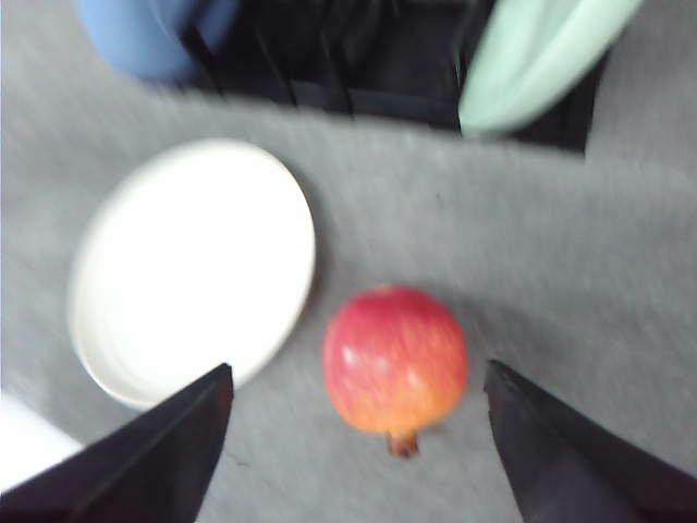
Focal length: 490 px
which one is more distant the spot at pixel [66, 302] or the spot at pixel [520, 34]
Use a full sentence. Comparing the spot at pixel [66, 302] with the spot at pixel [520, 34], the object at greater depth is the spot at pixel [66, 302].
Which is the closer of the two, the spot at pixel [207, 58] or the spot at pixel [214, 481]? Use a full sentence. Depth-wise, of the spot at pixel [207, 58] and the spot at pixel [214, 481], the nearer is the spot at pixel [214, 481].
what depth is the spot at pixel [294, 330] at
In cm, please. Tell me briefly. The spot at pixel [294, 330] sits 33.6 centimetres from the camera.
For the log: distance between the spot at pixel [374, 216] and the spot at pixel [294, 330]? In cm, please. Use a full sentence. A straight line from the spot at pixel [374, 216] to the spot at pixel [294, 330] would be 9.7 centimetres long.
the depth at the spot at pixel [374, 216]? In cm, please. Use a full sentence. The spot at pixel [374, 216] has a depth from the camera of 34.5 centimetres.
